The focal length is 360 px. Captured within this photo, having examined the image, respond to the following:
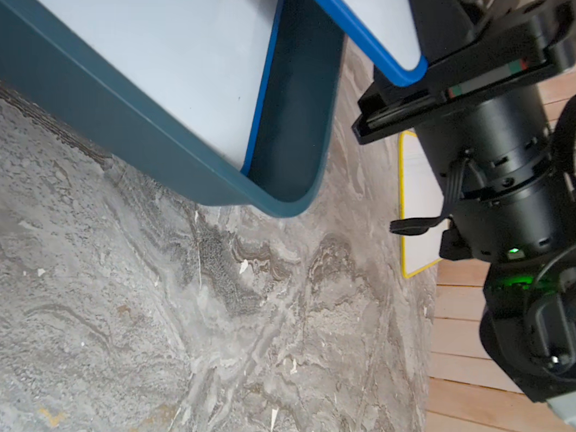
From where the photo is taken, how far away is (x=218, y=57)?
0.711 feet

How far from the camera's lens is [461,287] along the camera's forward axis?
86.2 cm

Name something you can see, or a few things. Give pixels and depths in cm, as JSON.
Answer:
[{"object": "walls", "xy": [74, 80], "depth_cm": 11.6}]

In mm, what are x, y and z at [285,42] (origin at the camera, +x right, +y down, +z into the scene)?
(-5, -105, 264)

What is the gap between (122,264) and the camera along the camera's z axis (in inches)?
7.35

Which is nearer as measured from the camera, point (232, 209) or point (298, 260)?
point (232, 209)

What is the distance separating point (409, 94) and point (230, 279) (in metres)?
0.150

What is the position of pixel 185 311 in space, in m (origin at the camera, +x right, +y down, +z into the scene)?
(-0.066, 0.058, 0.225)

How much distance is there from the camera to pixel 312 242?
1.241ft

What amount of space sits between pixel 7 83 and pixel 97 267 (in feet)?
0.292

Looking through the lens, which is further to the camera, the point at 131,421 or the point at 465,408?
the point at 465,408

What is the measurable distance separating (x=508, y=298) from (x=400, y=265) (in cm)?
35.6

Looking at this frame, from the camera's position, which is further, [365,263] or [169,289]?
[365,263]

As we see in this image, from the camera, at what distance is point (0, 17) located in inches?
3.80

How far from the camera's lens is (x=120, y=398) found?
0.177 m

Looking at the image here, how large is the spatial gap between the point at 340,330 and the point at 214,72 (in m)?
0.304

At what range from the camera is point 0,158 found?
138mm

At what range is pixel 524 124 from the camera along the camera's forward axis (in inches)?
8.62
